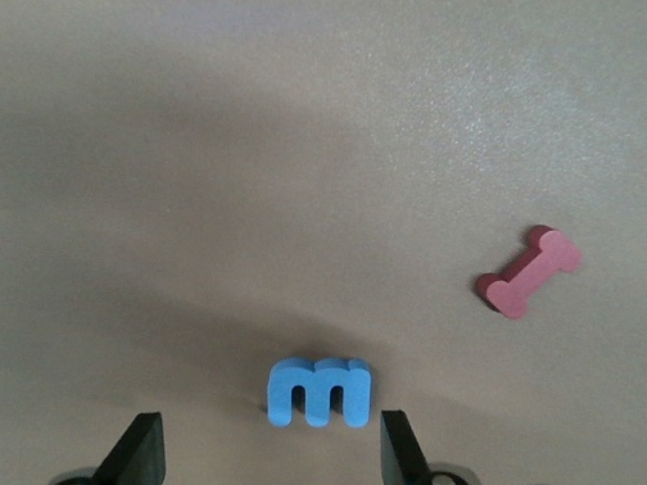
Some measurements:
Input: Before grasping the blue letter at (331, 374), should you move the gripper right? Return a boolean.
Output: true
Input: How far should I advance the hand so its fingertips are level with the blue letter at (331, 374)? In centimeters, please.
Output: 1.3 centimeters
